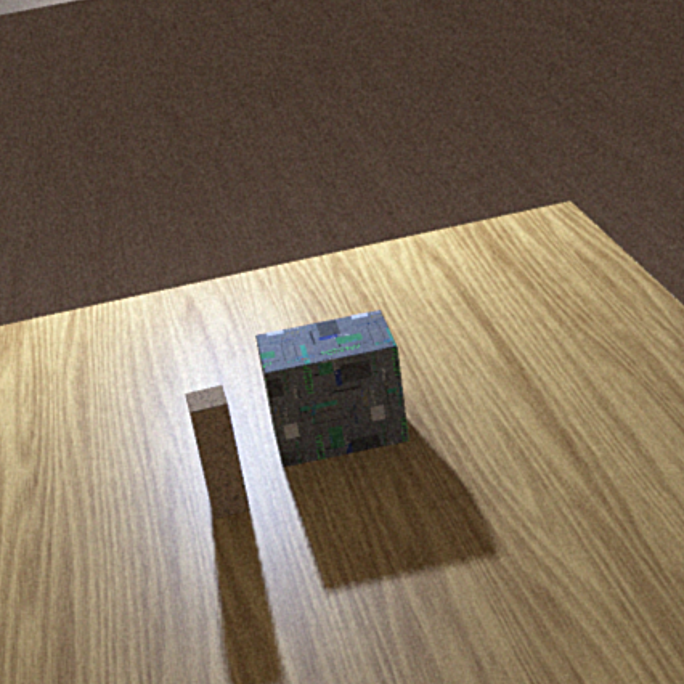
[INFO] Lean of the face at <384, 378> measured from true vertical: 0 deg
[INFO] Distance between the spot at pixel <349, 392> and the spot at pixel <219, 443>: 0.088 meters
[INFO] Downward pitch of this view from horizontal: 30 deg
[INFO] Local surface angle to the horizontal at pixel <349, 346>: 0 deg
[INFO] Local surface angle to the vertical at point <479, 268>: 90 deg
